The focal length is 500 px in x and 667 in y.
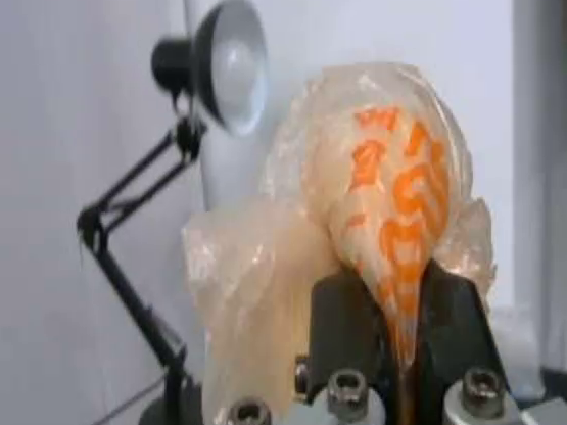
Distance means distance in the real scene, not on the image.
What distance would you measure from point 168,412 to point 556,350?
0.62 meters

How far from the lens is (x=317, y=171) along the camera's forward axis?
13.2 centimetres

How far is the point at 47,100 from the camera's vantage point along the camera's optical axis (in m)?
1.08

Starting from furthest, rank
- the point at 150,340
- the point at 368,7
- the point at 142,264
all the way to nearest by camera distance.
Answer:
1. the point at 142,264
2. the point at 150,340
3. the point at 368,7

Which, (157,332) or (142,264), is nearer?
(157,332)

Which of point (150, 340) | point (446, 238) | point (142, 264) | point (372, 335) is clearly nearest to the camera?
point (372, 335)

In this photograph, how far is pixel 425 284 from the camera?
0.12 meters

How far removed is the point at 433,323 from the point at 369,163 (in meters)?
0.03

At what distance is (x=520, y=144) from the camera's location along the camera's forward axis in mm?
593

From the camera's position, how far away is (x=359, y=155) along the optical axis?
0.405 ft

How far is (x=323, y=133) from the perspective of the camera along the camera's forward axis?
0.14 m

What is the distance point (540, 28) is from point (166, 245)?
0.68 m

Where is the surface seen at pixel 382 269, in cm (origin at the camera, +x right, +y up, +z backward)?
(2.3, -1.0, -11.1)

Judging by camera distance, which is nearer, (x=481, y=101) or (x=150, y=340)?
(x=481, y=101)

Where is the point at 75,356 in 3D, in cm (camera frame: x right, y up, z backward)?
(-45.1, -23.8, -112.7)

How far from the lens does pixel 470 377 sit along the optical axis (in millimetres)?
88

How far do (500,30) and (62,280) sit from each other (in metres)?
0.94

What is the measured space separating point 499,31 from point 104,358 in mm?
982

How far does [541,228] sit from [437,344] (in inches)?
26.58

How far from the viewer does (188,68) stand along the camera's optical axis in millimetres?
638

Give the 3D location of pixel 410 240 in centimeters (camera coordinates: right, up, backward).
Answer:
(3.0, -0.5, -11.3)

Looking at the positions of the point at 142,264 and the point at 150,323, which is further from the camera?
the point at 142,264

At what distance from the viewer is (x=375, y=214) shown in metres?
0.12
